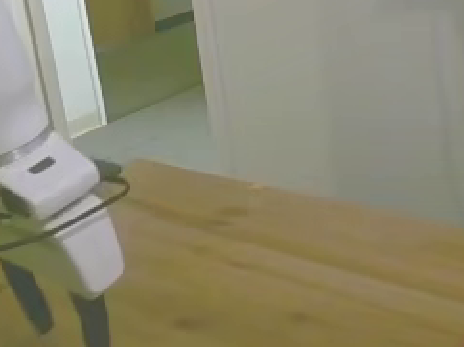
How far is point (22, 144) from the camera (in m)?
0.583
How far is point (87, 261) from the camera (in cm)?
56.6
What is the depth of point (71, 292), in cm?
61.7
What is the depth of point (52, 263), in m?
0.601
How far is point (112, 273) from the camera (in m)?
0.583
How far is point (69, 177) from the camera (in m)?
0.569
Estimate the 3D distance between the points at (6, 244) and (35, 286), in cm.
7.2
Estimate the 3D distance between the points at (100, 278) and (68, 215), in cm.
5.6
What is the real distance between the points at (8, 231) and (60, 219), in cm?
9.8
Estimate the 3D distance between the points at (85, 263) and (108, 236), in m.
0.027
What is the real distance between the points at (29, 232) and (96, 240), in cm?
7.5
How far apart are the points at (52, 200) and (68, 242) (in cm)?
3.4
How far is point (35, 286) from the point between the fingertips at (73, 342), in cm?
6.2
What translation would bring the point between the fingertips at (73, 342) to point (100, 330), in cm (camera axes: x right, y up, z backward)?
3.4, 2.6, 4.6
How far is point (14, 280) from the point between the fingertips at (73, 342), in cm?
7.9
